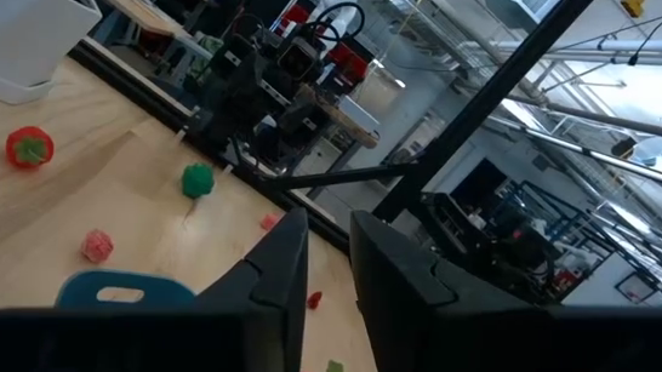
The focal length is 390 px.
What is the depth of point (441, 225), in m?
0.828
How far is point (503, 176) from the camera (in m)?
4.531
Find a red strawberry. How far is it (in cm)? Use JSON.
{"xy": [28, 142], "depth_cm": 37.1}
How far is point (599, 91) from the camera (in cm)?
420.2
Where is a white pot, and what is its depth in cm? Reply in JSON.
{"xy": [4, 28], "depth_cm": 40.2}
